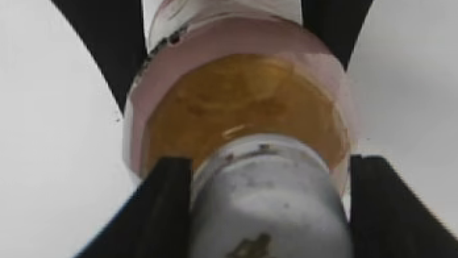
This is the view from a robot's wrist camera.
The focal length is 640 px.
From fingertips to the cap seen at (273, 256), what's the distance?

The fingertips are 0.018 m from the cap seen at (273, 256).

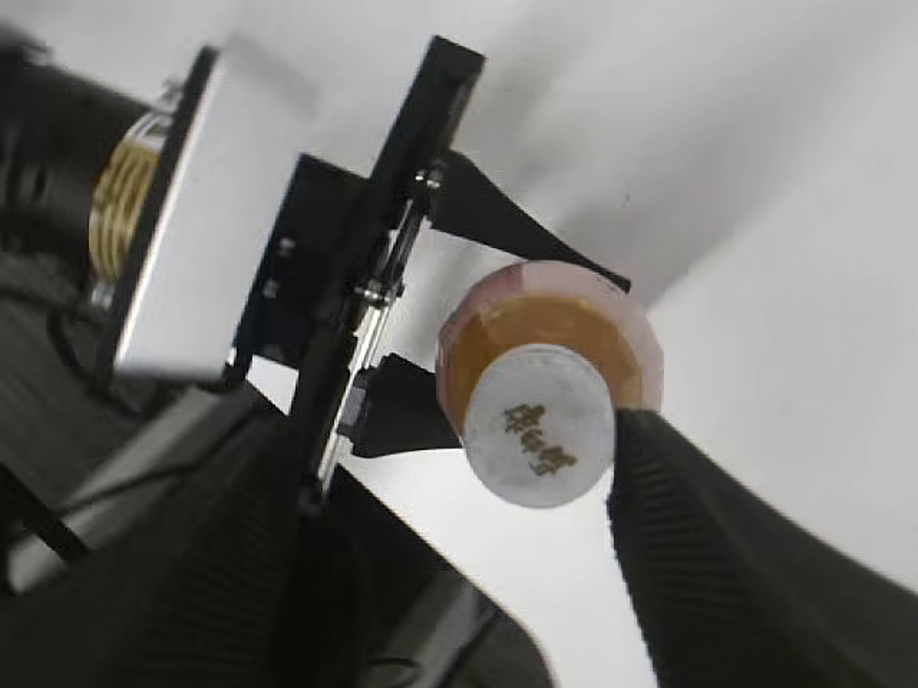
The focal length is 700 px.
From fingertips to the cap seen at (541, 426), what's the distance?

The fingertips are 0.019 m from the cap seen at (541, 426).

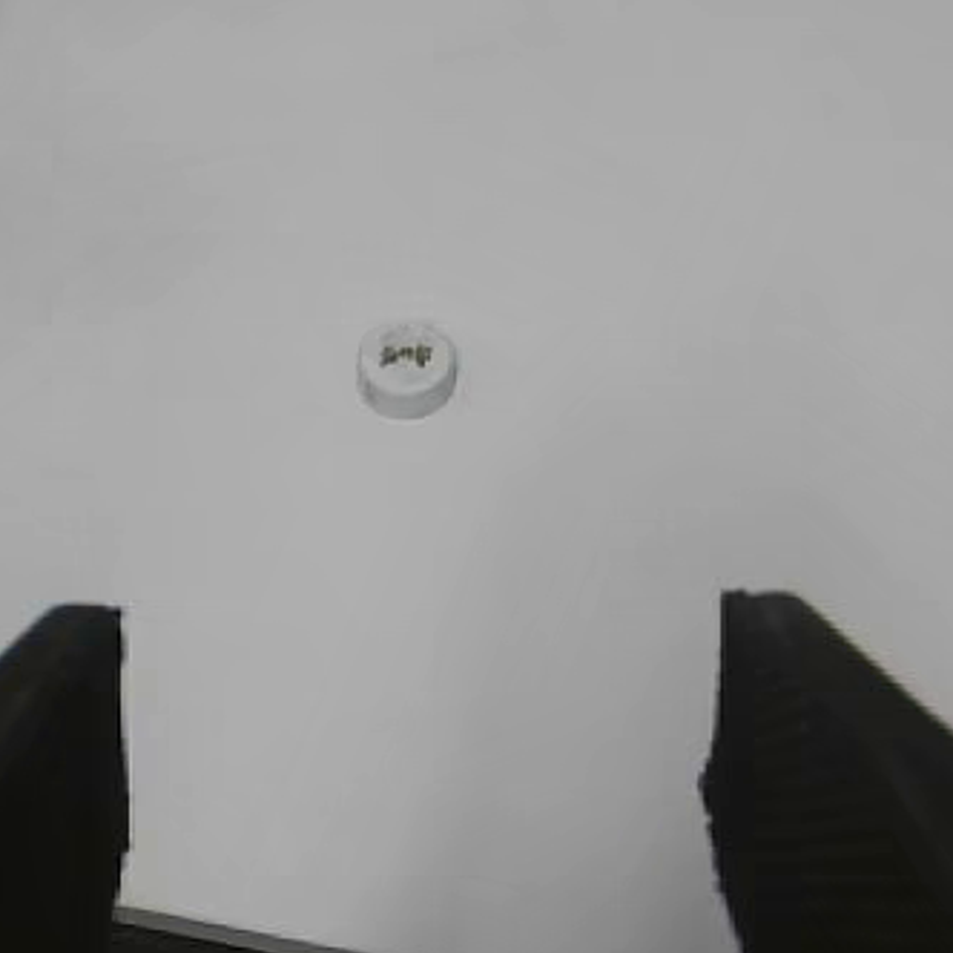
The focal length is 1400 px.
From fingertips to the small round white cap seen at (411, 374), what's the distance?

The fingertips are 0.299 m from the small round white cap seen at (411, 374).

